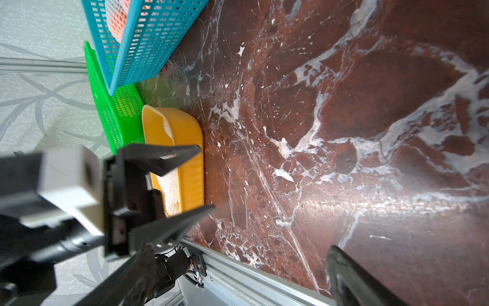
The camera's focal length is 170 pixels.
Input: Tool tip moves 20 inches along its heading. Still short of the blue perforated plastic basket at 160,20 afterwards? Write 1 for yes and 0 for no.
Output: 0
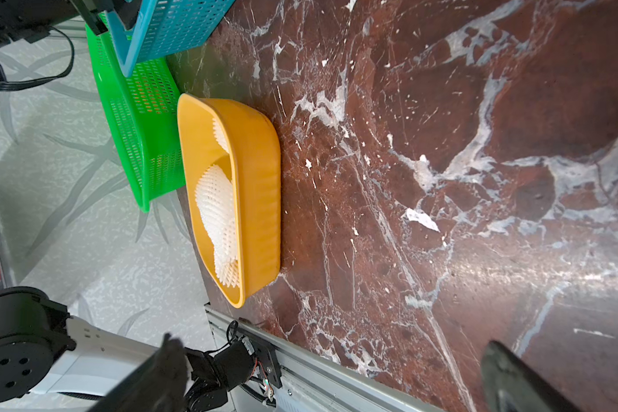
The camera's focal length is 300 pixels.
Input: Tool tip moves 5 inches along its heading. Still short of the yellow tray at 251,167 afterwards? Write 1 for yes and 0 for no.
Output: 1
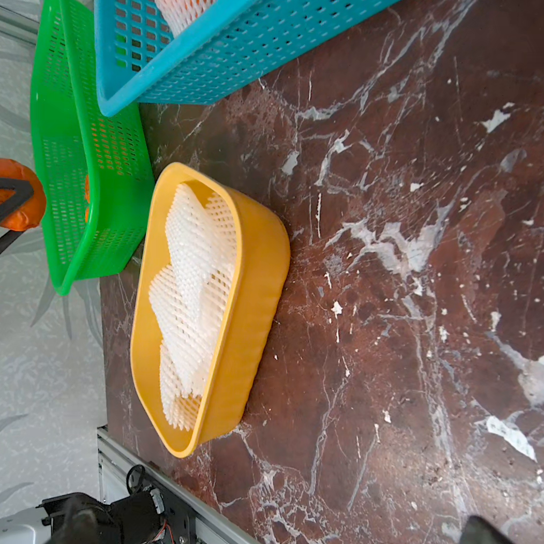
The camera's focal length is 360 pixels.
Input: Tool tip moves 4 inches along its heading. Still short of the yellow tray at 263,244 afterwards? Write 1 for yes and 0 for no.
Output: 1
